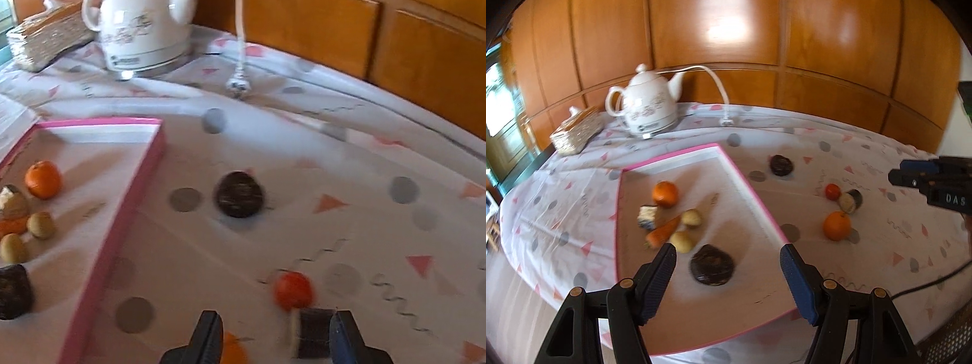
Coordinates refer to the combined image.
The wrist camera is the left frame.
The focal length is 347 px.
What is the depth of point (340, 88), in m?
0.45
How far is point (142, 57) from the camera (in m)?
0.46
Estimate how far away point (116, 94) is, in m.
0.42
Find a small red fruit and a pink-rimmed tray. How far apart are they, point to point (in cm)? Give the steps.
Small red fruit: at (293, 289), depth ≈ 24.6 cm
Pink-rimmed tray: at (147, 172), depth ≈ 31.8 cm
Difference across the image ≈ 16.8 cm
Depth difference = 31.8 - 24.6 = 7.2 cm
Distance = √(difference across the image² + depth difference²) = √(16.8² + 7.2²) = 18.3 cm
